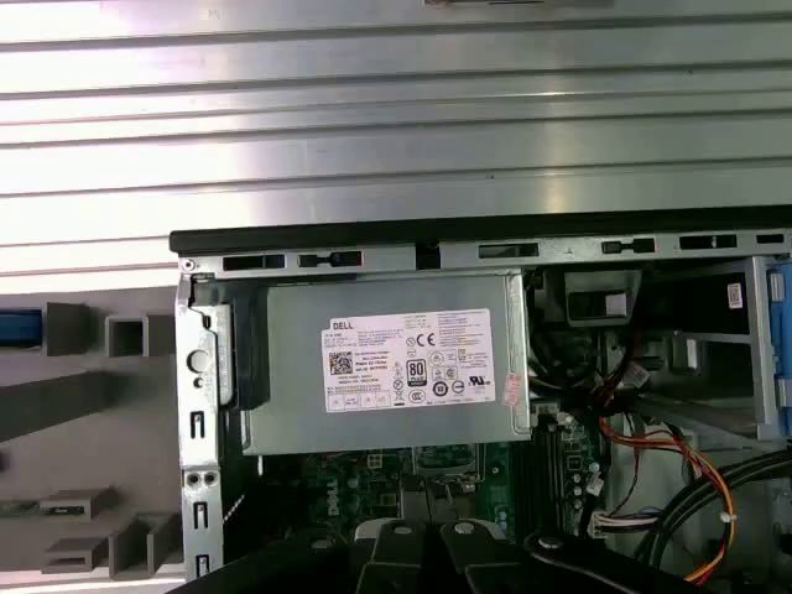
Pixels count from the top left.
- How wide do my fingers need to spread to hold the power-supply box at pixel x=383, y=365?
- 0.076m
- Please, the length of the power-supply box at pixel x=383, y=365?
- 0.117m
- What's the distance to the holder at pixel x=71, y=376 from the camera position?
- 0.335m
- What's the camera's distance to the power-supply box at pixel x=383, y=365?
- 0.222m
